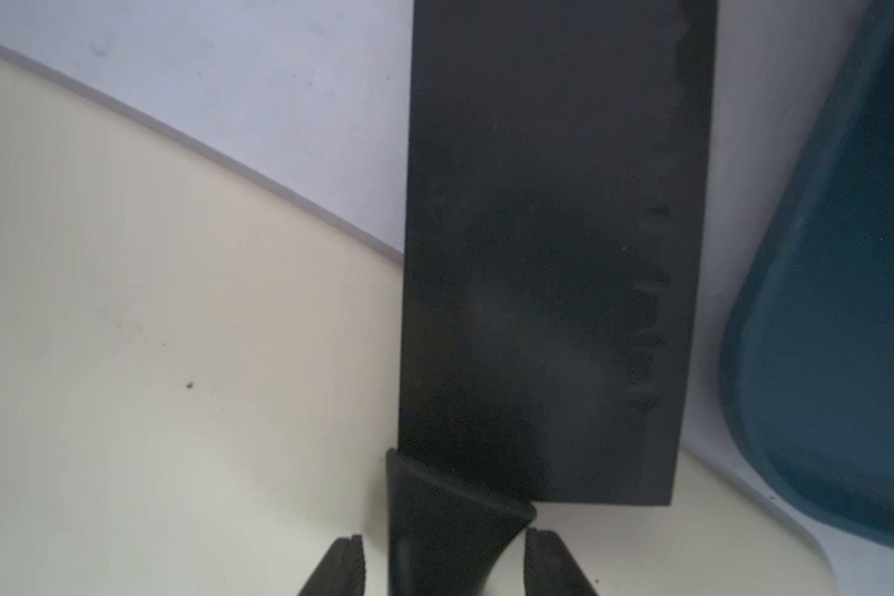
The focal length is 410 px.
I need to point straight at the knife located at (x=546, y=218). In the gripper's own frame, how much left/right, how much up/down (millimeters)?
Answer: 32 millimeters to the right; 61 millimeters up.
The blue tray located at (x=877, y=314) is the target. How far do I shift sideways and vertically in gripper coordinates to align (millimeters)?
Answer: 112 millimeters to the right; 42 millimeters up.
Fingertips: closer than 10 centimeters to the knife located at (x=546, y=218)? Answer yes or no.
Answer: yes
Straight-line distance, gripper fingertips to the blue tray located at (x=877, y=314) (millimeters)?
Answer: About 122 millimeters.
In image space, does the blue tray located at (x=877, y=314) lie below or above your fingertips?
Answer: Above.
